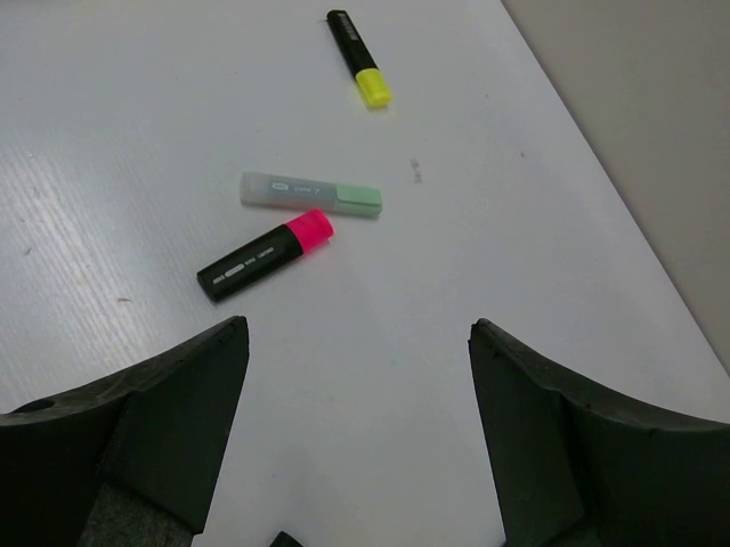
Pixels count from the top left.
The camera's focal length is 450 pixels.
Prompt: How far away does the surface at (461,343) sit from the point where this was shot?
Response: Looks like 0.390 meters.

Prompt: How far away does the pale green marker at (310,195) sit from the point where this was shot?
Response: Looks like 0.349 meters.

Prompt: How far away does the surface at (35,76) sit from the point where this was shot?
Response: Looks like 0.291 meters.

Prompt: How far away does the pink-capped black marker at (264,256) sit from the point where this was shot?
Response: Looks like 0.314 meters.

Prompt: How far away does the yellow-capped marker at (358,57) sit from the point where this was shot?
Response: Looks like 0.424 meters.

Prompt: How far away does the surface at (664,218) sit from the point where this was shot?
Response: Looks like 0.581 meters.

